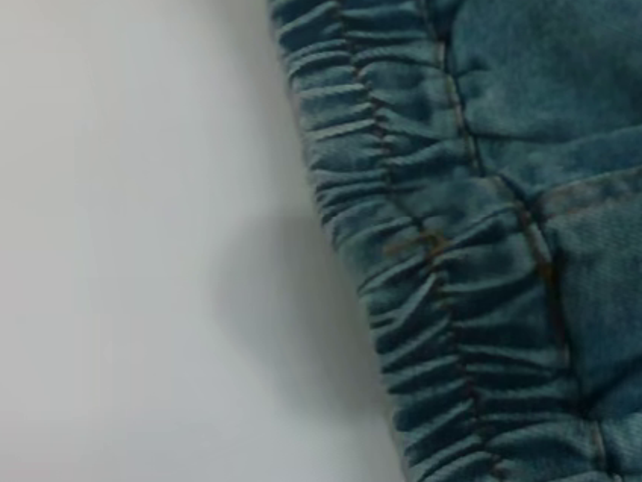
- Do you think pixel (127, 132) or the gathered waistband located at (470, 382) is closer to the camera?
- the gathered waistband located at (470, 382)
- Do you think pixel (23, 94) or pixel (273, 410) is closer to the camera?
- pixel (273, 410)
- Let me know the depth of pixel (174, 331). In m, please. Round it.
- 0.23 m
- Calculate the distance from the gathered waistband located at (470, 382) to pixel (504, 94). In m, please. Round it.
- 0.08 m
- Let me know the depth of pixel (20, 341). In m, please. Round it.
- 0.23 m
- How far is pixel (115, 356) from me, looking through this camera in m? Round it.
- 0.23 m
